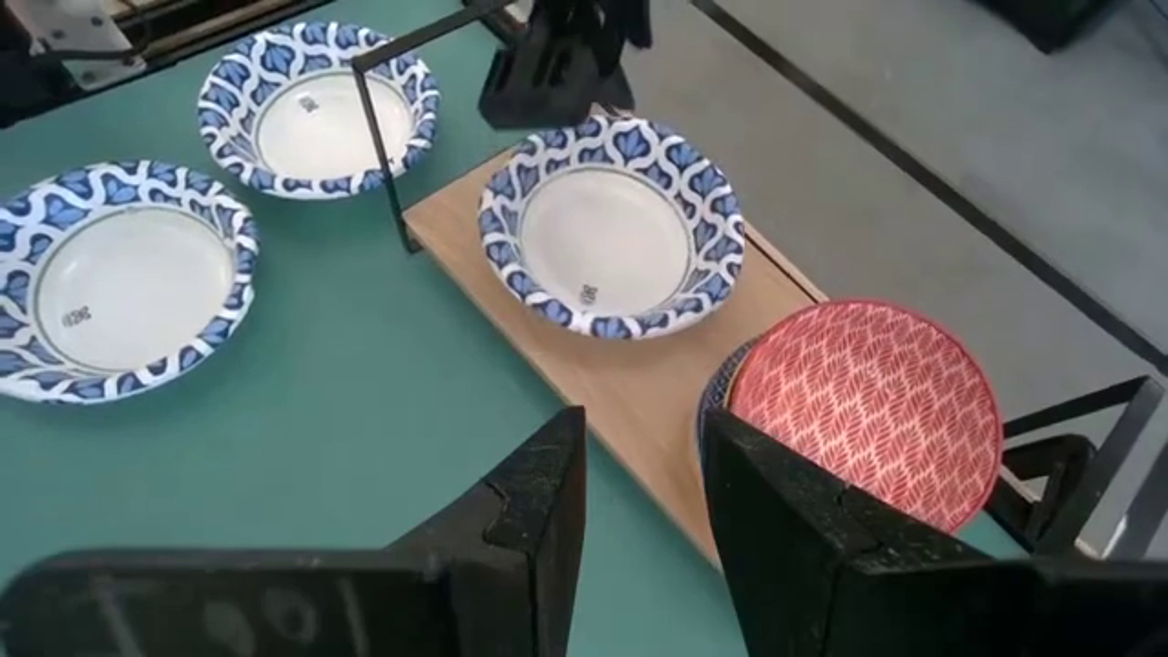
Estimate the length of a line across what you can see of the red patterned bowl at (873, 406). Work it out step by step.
True size ≈ 13.0 cm
Edge pixels: (741, 346), (1002, 451)
Size in pixels = sqrt((1002 - 741)^2 + (451 - 346)^2) = 281 px
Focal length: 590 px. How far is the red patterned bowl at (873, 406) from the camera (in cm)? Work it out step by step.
Depth = focal length * true size / size in pixels = 590 * 13.0 / 281 = 27.3 cm
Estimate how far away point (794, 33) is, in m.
2.104
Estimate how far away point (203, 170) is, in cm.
49.1
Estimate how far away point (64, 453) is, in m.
0.388
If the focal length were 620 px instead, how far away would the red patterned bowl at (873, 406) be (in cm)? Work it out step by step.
Depth = focal length * true size / size in pixels = 620 * 13.0 / 281 = 28.7 cm
